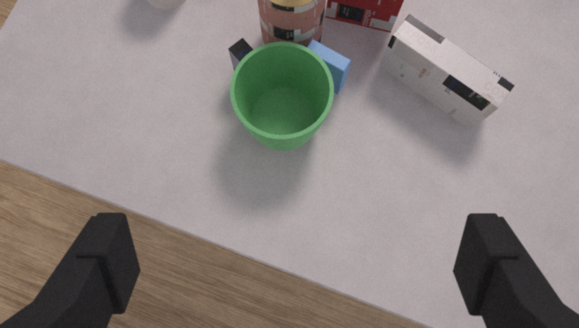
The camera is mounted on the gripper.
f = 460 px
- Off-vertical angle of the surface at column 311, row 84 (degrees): 9 degrees
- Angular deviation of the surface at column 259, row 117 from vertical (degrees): 90 degrees
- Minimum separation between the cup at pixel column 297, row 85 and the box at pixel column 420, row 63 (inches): 3.0 inches
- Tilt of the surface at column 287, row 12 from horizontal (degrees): 90 degrees
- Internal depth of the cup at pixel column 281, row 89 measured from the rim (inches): 3.0 inches
